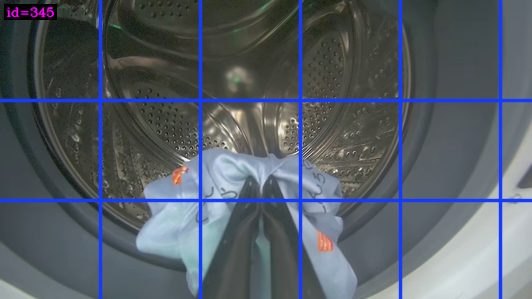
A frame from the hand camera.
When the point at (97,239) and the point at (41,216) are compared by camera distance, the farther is the point at (97,239).
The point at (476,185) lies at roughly 113 mm from the camera.
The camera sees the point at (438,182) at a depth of 135 mm.
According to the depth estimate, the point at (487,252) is 152 mm from the camera.
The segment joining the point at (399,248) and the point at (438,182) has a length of 58 mm.
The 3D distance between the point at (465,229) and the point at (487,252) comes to 43 mm.
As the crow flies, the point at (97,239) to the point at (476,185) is 274 mm.
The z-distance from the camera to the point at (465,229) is 140 mm.
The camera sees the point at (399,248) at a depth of 153 mm.
